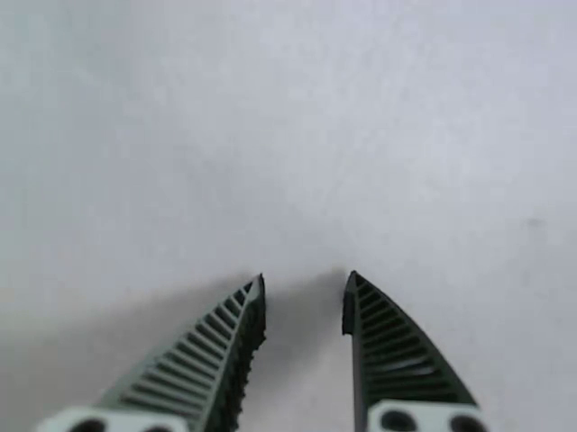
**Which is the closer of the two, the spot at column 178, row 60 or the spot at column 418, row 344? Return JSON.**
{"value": "spot at column 418, row 344"}

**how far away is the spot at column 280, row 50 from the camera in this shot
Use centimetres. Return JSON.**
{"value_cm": 13.0}

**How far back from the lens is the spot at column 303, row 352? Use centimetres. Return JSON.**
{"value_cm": 12.5}

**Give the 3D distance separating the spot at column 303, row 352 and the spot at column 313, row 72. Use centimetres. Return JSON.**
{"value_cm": 8.8}

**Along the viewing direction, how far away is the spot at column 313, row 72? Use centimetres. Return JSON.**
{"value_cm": 13.1}

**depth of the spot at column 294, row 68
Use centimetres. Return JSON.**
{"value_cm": 13.0}

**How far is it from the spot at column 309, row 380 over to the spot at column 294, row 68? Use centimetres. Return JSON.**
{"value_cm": 9.7}

